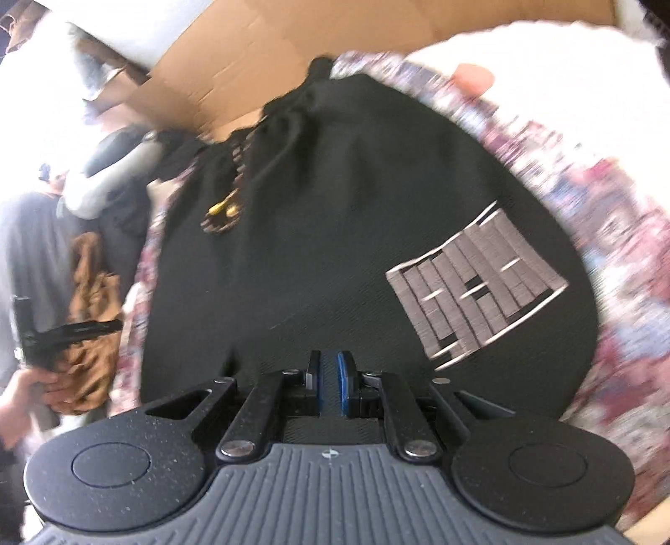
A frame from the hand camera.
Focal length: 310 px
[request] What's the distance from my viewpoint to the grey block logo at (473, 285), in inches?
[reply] Looks like 7.8 in.
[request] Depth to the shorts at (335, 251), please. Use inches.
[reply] Around 10.6 in.
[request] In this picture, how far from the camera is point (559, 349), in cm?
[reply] Roughly 15.0 cm.
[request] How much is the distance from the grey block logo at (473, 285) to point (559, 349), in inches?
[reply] About 2.9 in, straight-line.
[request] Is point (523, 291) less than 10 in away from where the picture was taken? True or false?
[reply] true
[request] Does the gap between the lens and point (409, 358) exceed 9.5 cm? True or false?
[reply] true
